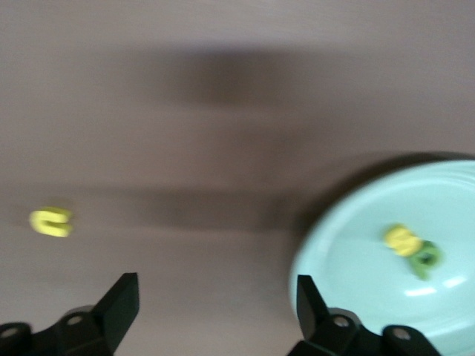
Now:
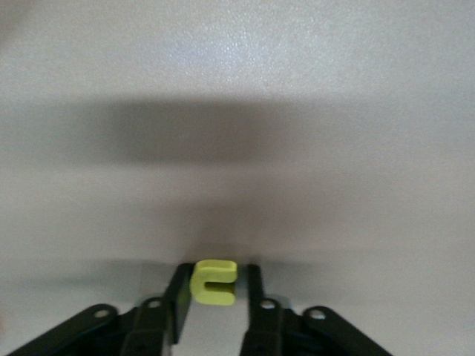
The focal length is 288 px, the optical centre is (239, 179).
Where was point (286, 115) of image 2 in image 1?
[76, 114]
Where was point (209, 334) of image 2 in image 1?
[62, 254]
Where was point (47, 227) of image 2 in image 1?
out of view
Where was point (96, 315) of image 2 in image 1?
on the gripper
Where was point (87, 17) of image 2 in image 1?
out of view
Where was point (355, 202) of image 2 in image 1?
[135, 173]
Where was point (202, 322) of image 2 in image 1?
[56, 246]
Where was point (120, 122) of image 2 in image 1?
out of view
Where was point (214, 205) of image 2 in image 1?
[44, 170]
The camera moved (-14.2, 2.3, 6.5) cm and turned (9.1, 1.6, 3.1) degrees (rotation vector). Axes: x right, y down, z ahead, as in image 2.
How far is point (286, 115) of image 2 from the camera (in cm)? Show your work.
Same point in image 1: (76, 114)
Lens distortion: small
Without the rotation = (76, 114) rotated by (-9.1, -1.6, -3.1) degrees = (67, 169)
Disparity in x = 67 − 286 = -219 px
Pixels from centre = 67 − 239 = -172 px
Depth = (focal length × move right − pixels from centre × move ahead) ÷ disparity = (288 × (-14.2) − (-172) × 6.5) ÷ (-219) = (-4089.6 − (-1118)) ÷ (-219) = -2971.6 ÷ (-219) = 13.6 cm
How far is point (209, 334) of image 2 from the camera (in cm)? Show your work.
Same point in image 1: (62, 254)
Lens distortion: small
Without the rotation = (62, 254) rotated by (-9.1, -1.6, -3.1) degrees = (46, 318)
Disparity in x = 46 − 209 = -163 px
Pixels from centre = 46 − 239 = -193 px
Depth = (focal length × move right − pixels from centre × move ahead) ÷ disparity = (288 × (-14.2) − (-193) × 6.5) ÷ (-163) = (-4089.6 − (-1254.5)) ÷ (-163) = -2835.1 ÷ (-163) = 17.4 cm
